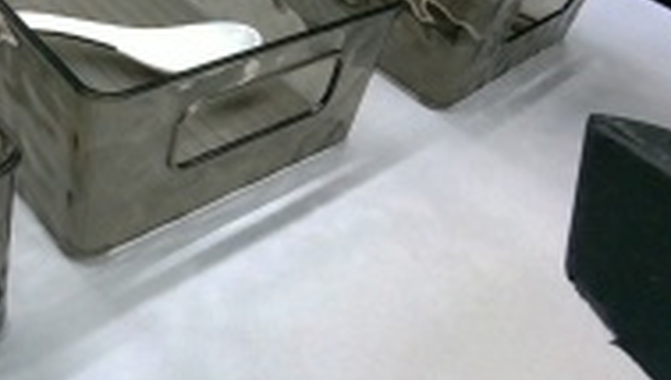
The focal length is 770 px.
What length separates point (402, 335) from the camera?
0.954 ft

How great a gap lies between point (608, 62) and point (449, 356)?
27.8cm

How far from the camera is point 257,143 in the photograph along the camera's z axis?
300mm

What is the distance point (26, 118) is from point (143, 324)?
81mm

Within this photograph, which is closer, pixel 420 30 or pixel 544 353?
pixel 544 353

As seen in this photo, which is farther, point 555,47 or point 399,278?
point 555,47

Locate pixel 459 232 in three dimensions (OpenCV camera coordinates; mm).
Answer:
(51, 17, 341)

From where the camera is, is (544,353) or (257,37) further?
(257,37)

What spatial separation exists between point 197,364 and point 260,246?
0.196 ft

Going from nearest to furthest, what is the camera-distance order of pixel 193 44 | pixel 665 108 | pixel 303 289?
pixel 303 289 < pixel 193 44 < pixel 665 108

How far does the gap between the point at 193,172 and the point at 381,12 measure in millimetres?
97

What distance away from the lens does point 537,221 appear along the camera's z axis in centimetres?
36.1

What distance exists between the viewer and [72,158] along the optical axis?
0.238 metres

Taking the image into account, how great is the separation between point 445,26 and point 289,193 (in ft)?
0.393

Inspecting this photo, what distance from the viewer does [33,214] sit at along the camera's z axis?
27.7 cm

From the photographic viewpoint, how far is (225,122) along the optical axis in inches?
13.58

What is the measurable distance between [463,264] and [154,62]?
0.160 m

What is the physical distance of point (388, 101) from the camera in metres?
0.399

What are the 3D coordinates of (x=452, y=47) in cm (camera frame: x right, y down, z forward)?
(5.6, -7.0, 38.2)

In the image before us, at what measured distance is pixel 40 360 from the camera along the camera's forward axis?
0.238 m

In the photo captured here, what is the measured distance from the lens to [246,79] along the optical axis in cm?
26.6

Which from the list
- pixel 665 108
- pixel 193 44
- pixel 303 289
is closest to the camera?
pixel 303 289

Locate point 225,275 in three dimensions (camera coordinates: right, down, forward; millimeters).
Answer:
(-41, 31, 285)
